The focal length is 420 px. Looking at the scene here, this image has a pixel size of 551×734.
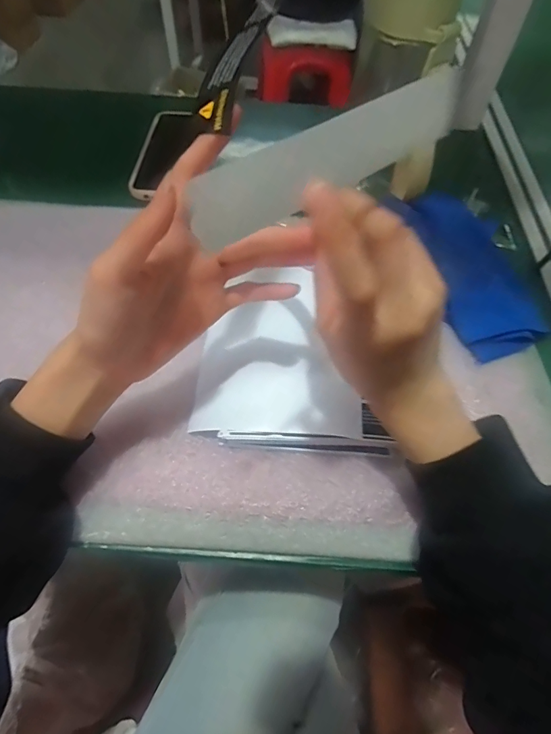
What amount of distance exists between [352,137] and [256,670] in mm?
406

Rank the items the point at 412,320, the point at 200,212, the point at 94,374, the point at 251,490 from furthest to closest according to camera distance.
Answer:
the point at 251,490 → the point at 94,374 → the point at 412,320 → the point at 200,212

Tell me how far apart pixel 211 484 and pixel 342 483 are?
9.1 cm

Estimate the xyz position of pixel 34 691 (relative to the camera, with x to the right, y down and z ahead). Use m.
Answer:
(-0.322, 0.434, 0.559)

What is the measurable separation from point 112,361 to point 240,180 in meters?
0.136

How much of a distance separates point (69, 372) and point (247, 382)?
12.8 centimetres

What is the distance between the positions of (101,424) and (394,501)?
217 millimetres

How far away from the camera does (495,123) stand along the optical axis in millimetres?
546

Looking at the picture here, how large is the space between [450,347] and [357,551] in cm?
18.5

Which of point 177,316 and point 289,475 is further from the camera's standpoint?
point 289,475

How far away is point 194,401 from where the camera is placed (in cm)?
32.5

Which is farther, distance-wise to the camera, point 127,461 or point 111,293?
point 127,461

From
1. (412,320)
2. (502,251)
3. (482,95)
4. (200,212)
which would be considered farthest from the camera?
(482,95)

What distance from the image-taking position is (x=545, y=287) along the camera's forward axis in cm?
41.5

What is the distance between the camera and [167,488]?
0.290 metres

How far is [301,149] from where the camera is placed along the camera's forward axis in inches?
5.56

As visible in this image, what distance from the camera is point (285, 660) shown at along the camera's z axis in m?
0.366

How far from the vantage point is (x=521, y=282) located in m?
0.408

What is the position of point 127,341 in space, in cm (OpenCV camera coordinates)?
(-8.0, -1.4, 22.5)

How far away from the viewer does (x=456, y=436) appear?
0.244 m

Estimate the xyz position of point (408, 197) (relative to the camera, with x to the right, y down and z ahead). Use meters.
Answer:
(0.140, -0.178, 0.439)

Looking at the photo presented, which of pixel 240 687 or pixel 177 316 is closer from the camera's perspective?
pixel 177 316

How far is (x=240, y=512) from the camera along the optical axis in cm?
28.3
